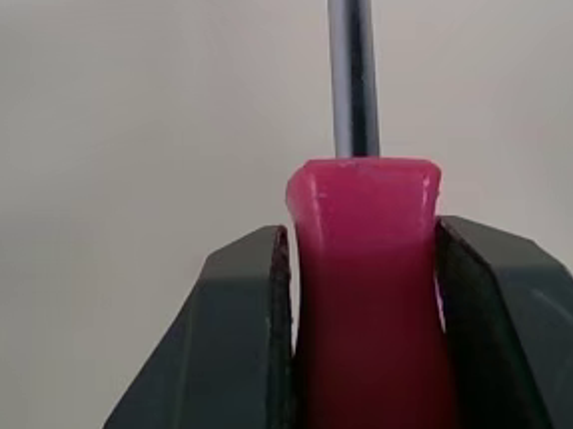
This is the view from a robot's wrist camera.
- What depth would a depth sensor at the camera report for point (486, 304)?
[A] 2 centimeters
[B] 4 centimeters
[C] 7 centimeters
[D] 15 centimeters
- [C] 7 centimeters
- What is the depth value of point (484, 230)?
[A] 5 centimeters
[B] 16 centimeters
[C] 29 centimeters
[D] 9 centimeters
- [D] 9 centimeters
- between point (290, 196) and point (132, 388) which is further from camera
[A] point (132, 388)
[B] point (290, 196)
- [B] point (290, 196)
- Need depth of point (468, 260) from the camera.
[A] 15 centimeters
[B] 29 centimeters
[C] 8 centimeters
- [C] 8 centimeters
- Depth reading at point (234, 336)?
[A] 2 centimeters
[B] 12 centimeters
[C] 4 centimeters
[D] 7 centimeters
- [D] 7 centimeters
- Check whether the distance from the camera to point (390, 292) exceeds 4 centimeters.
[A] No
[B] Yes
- [B] Yes
